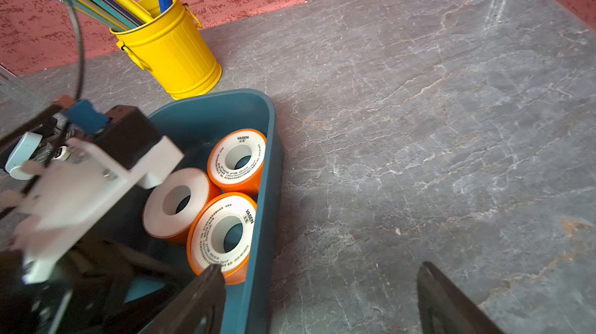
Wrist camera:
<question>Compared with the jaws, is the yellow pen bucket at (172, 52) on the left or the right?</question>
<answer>left</answer>
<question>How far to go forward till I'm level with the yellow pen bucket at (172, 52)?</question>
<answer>275 mm</answer>
